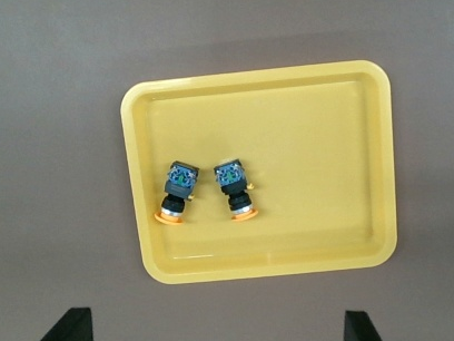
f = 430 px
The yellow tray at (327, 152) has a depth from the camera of 56.3 cm.
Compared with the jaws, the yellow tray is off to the right.
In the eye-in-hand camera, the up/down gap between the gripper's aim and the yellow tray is 2.9 cm up.
